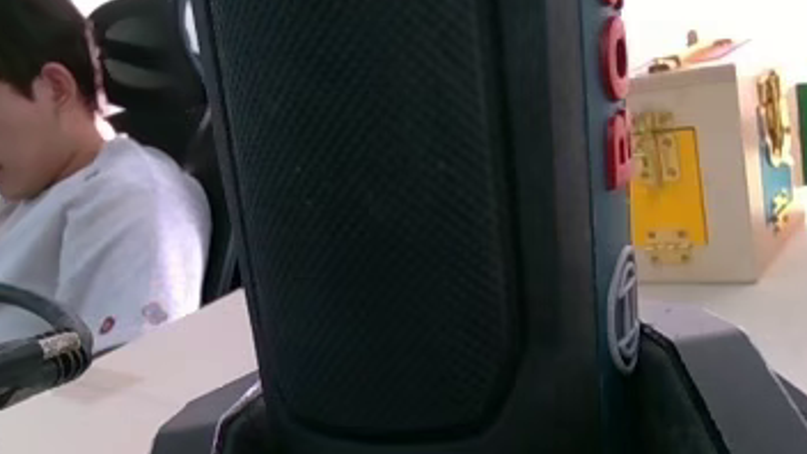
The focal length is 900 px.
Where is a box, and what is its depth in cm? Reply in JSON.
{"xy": [718, 150], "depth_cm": 51.2}
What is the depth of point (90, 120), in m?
1.10
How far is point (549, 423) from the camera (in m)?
0.07
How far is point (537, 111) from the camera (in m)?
0.07
